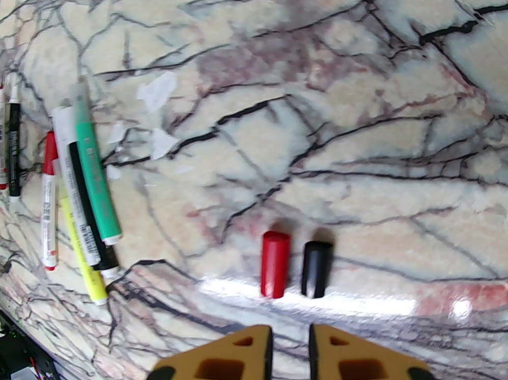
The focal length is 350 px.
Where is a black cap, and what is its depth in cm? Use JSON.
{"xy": [317, 252], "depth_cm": 17.6}
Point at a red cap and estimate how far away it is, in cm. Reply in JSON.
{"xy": [51, 144], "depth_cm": 24.5}
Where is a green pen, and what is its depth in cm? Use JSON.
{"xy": [89, 153], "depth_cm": 22.9}
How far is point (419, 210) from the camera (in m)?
0.17
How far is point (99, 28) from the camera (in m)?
0.24
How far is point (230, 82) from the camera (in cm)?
20.3
